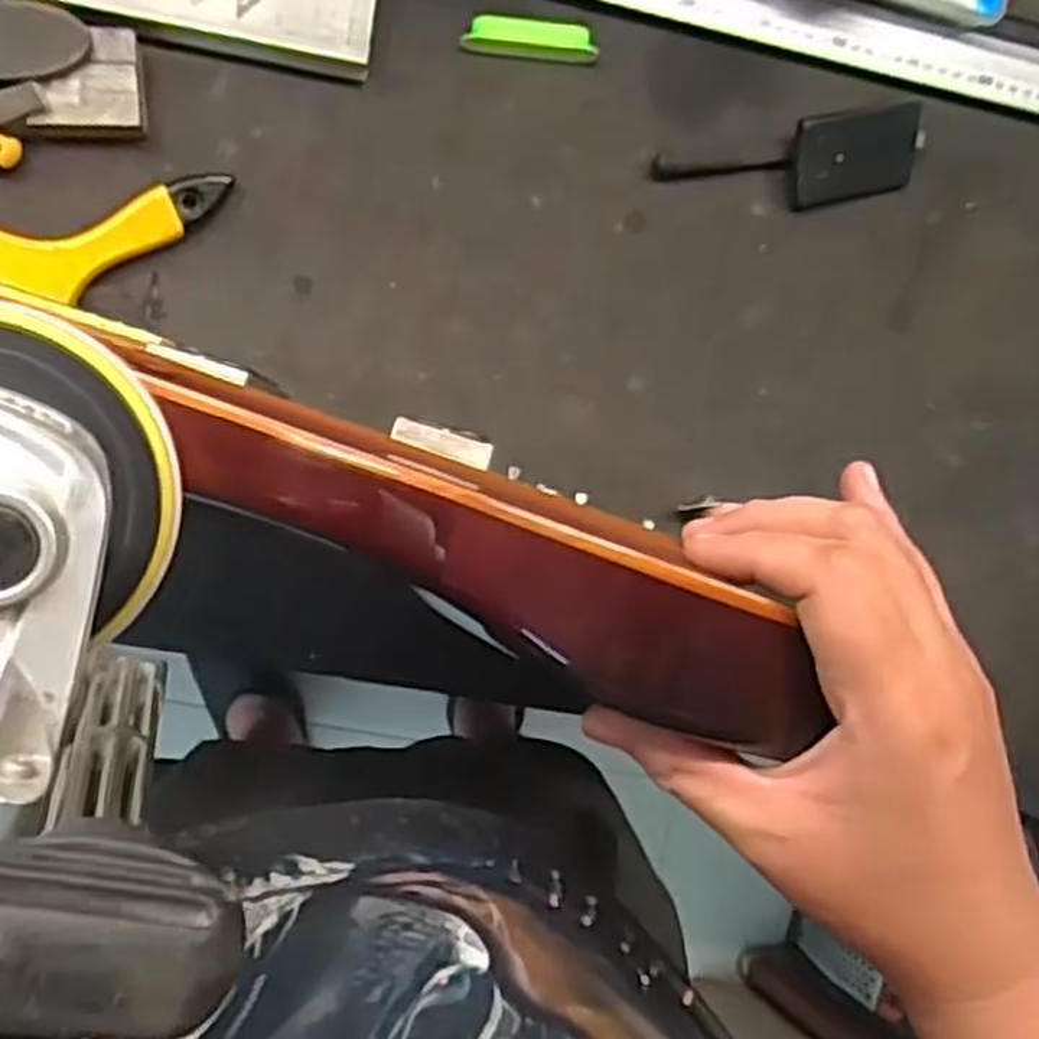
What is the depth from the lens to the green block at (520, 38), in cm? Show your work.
Opposite edges: (460, 35), (599, 50)
Actual span across the view ≈ 8.3 cm
Span in pixels = √((599 − 460)² + (50 − 35)²) = 140 px
Focal length ≈ 990 px
Depth = focal length × actual span ÷ span in pixels = 990 × 8.3 ÷ 140 = 58.7 cm
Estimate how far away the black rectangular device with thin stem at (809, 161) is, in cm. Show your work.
Opposite edges: (652, 180), (920, 123)
Actual span across the view ≈ 16.9 cm
Span in pixels = √((920 − 652)² + (180 − 123)²) = 274 px
Depth = focal length × actual span ÷ span in pixels = 990 × 16.9 ÷ 274 = 61.1 cm
